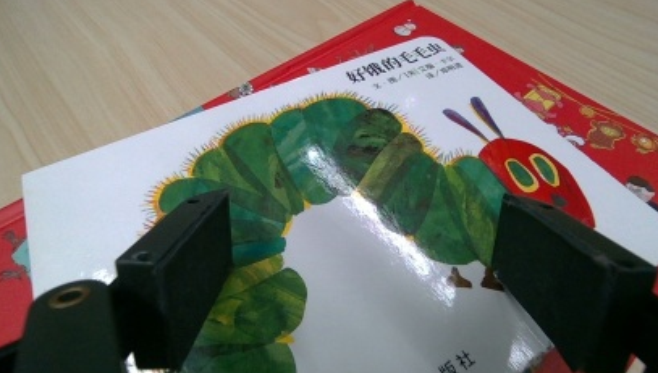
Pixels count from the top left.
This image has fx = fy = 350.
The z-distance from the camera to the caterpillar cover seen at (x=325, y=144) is 12.7 centimeters.
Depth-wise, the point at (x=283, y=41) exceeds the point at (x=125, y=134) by 3.9 centimeters.
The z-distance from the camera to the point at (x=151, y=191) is 11.5 centimeters.
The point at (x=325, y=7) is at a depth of 22.1 centimeters.
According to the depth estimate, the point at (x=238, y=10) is 21.9 centimeters from the camera.
